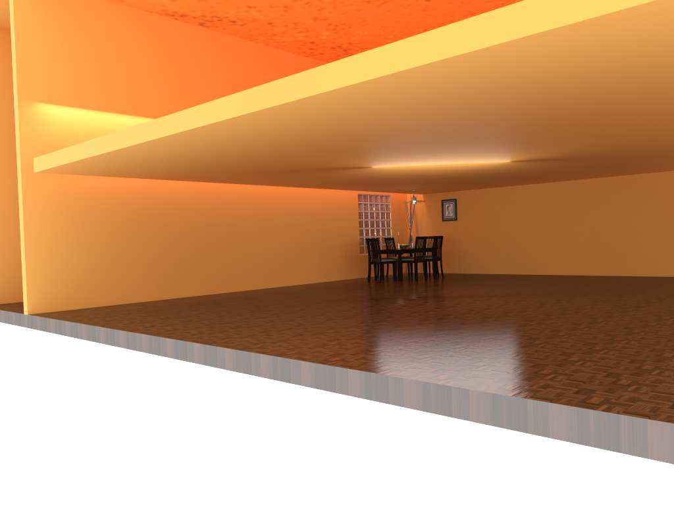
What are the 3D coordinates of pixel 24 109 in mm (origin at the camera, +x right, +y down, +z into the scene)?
(-3866, -1772, 7224)

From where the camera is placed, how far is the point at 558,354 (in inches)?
149

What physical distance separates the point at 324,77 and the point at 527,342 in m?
2.36

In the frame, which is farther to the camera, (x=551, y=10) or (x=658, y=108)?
(x=658, y=108)

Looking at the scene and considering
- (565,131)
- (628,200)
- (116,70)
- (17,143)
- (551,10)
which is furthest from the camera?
(628,200)

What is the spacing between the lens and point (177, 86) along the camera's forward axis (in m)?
8.80

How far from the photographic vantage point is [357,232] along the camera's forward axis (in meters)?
11.8

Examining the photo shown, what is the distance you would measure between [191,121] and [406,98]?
5.85 feet

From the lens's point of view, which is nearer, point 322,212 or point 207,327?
point 207,327

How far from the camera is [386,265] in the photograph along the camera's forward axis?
12445mm

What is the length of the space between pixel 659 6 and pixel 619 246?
8.42m

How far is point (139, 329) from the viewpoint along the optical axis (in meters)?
5.58

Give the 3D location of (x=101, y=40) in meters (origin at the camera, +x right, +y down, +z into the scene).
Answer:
(-3.21, -2.89, 7.95)

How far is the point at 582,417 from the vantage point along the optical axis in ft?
8.59

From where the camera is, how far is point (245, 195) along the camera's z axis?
31.9 ft

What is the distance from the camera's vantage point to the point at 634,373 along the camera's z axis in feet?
10.5

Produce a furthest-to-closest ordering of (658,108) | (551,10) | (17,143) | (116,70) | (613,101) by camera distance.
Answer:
(116,70)
(17,143)
(658,108)
(613,101)
(551,10)

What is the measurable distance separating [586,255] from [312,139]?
6.98m

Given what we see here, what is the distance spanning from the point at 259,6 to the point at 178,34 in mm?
1362

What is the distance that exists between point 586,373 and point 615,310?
2.90m

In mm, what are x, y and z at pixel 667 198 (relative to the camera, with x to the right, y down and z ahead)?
(5367, -883, 9490)

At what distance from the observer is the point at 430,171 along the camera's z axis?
8315mm

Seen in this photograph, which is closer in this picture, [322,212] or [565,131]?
[565,131]
